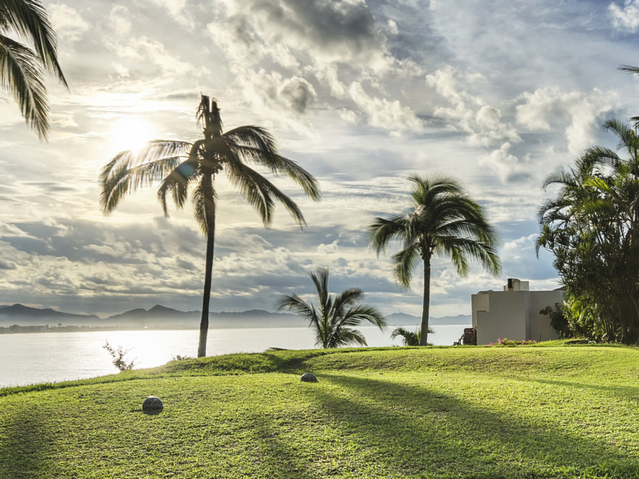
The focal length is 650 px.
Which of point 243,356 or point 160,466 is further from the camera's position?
point 243,356

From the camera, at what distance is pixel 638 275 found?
16.0m

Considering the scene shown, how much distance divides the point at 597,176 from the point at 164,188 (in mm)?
11712

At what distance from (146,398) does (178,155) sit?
11184 mm

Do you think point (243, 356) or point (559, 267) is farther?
point (559, 267)

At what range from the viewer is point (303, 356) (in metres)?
14.7

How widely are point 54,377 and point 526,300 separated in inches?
717

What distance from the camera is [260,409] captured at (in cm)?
737

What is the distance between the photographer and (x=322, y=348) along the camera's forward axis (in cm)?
1746

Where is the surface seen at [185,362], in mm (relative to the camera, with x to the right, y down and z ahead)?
(-2630, 2580, 13531)

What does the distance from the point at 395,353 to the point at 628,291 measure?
6638 millimetres

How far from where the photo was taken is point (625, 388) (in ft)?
27.0

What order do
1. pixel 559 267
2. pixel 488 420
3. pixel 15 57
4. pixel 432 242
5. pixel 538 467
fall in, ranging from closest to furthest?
pixel 538 467, pixel 488 420, pixel 15 57, pixel 559 267, pixel 432 242

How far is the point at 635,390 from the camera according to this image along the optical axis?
7934 mm

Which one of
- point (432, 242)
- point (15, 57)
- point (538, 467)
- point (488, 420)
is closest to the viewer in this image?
point (538, 467)

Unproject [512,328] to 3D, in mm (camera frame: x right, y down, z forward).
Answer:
(8054, 3725, 25919)

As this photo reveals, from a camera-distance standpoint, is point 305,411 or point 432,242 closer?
point 305,411

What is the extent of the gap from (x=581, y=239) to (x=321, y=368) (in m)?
8.80

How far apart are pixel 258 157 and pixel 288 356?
614cm

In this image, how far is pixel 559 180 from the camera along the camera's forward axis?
63.3 feet

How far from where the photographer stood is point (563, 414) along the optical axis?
6.58 m

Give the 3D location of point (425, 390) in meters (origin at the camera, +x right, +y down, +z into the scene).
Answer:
(1.50, 2.10, 8.75)

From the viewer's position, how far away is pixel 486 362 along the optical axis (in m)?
12.4
